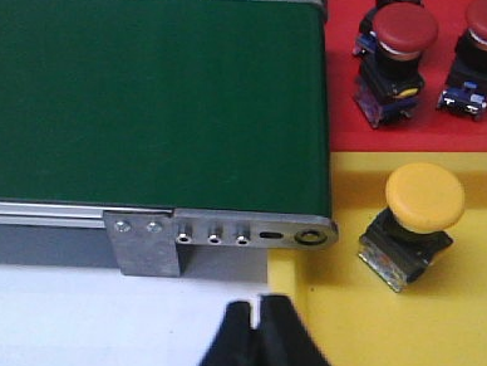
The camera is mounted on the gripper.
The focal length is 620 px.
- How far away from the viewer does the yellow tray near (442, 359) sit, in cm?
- Around 33 cm.
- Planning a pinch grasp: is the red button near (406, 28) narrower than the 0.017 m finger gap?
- No
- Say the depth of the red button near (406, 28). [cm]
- Close to 36 cm.
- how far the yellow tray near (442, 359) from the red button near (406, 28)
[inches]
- Close to 7 in.
